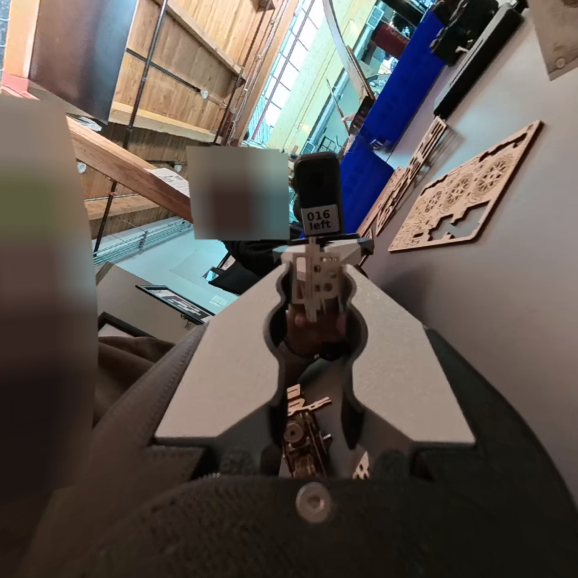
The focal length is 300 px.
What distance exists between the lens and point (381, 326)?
3.59 inches

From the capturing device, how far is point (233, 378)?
0.255 feet

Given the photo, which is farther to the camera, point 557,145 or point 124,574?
point 557,145

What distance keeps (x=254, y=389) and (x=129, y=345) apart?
0.42 metres

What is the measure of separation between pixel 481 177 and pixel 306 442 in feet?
0.78

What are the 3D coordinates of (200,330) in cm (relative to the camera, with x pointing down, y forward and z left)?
(1.3, 9.5, 2.6)

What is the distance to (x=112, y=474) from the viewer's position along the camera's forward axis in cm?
6.0

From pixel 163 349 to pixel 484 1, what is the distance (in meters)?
0.75

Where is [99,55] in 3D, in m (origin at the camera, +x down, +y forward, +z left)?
(-1.493, 2.108, 1.206)

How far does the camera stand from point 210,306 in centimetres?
477.7

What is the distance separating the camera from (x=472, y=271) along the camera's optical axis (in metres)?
0.18

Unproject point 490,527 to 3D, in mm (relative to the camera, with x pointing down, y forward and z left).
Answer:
(37, 44, -31)

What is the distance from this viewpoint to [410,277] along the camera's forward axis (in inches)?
10.27

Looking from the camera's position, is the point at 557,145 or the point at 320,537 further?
the point at 557,145

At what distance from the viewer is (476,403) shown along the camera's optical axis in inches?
2.62

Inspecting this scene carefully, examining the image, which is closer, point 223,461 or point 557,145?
point 223,461

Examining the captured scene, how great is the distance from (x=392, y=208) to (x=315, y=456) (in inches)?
13.96

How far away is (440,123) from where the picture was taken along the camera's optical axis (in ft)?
1.24

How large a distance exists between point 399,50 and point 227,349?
47.30 inches

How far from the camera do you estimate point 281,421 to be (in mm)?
78

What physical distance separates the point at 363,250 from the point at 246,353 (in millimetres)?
176
